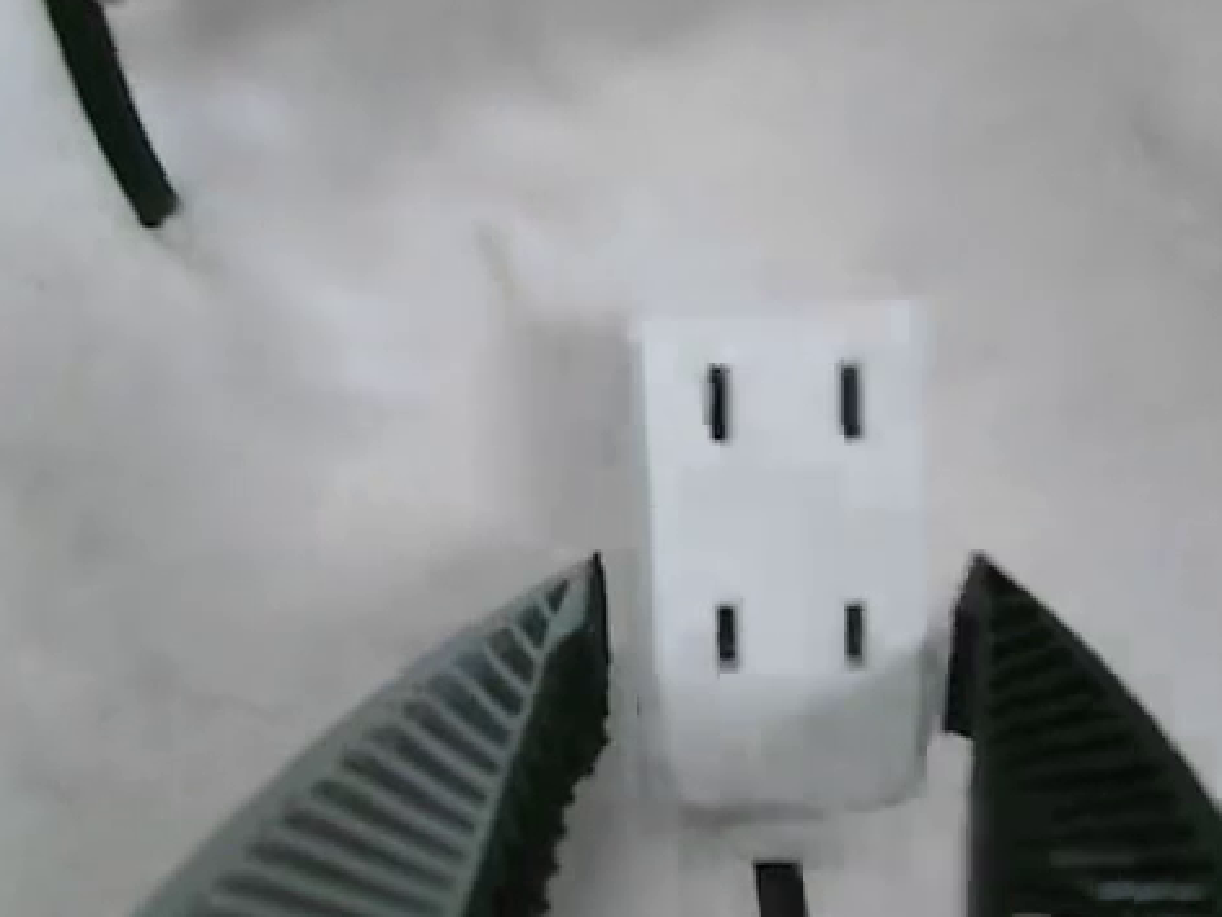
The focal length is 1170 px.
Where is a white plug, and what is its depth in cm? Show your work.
Position in the image: (790, 654)
Endpoints: (643, 571), (925, 556)
Size in the image = sqrt((925 - 643)**2 + (571 - 556)**2) = 282 px
Physical size ~ 2.8 cm
Distance = focal length * physical size / size in the image = 1170 * 2.8 / 282 = 11.6 cm
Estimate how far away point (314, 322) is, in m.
0.13
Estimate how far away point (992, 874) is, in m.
0.09
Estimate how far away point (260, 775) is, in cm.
14.5
